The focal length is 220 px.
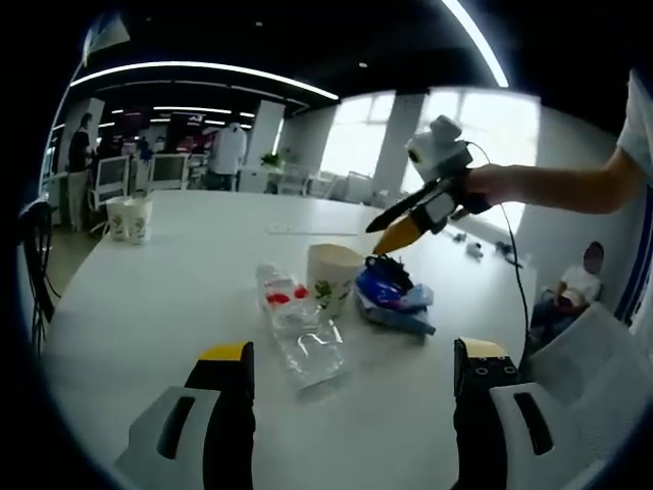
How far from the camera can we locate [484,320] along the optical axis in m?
0.358

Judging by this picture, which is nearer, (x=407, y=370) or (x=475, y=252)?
(x=407, y=370)

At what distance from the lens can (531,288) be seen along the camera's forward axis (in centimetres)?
66.5

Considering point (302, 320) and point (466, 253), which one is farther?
point (466, 253)

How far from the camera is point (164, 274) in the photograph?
0.243 m

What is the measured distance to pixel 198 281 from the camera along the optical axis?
262 millimetres

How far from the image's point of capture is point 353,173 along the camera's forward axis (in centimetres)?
245.2

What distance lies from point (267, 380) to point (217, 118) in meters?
6.113

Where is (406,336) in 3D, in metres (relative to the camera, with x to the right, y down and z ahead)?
(0.083, 0.117, 0.276)

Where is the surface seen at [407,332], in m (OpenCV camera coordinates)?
(0.086, 0.115, 0.285)

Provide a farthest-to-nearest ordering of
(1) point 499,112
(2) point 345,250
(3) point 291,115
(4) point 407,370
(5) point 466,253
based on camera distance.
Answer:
(3) point 291,115 → (1) point 499,112 → (5) point 466,253 → (2) point 345,250 → (4) point 407,370

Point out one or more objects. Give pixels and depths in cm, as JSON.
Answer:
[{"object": "paper cup", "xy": [332, 276], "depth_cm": 25.0}, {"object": "crushed bottle", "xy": [298, 329], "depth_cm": 18.2}]

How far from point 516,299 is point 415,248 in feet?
1.305

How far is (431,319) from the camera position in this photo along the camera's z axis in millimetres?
329

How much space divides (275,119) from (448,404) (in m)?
6.038

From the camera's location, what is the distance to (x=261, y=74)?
265.3cm

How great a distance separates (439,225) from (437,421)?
0.204 m

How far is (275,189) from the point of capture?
3134 mm
